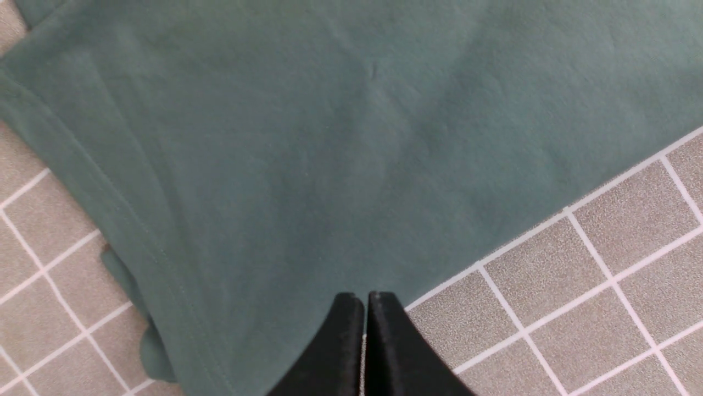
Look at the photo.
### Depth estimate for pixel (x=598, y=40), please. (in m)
About 0.216 m.

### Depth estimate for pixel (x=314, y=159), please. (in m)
About 0.239 m.

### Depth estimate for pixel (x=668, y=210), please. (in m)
About 0.227 m.

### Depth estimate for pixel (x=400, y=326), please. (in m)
About 0.096 m.

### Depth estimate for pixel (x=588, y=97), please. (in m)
About 0.221 m.

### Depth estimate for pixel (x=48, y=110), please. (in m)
About 0.248 m.

